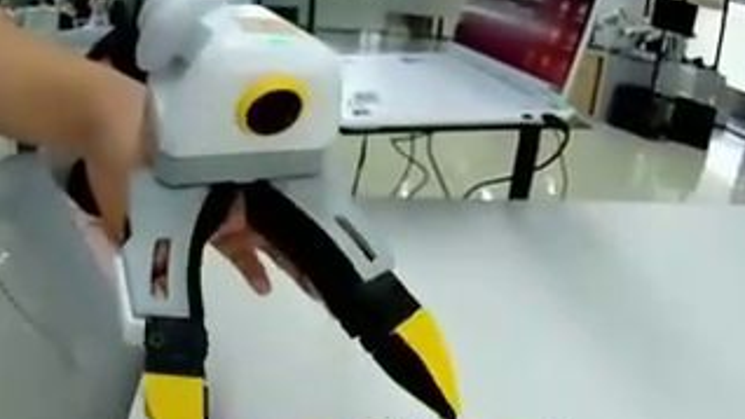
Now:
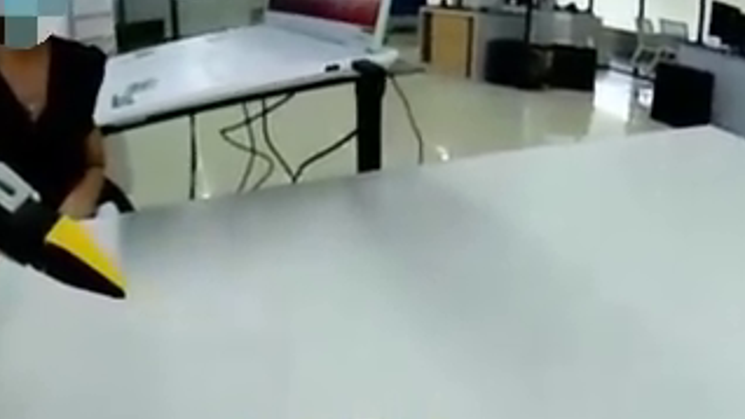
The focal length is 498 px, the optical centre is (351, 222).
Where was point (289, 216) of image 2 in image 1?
[462, 226]
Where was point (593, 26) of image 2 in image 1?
[717, 84]
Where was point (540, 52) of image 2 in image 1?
[662, 102]
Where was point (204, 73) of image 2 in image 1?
[415, 98]
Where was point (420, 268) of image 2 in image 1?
[567, 286]
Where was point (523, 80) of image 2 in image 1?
[642, 128]
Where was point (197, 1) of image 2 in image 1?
out of view
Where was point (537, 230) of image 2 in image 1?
[654, 274]
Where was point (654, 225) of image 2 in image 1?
[744, 288]
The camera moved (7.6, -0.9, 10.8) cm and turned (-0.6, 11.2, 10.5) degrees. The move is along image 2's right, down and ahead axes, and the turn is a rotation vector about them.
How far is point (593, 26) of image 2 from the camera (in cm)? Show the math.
In image 1: (717, 84)
Lens distortion: too large to triangulate
Estimated depth ≈ 479.1 cm
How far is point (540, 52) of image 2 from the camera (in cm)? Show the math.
In image 1: (662, 102)
Lens distortion: too large to triangulate
Estimated depth ≈ 453.8 cm
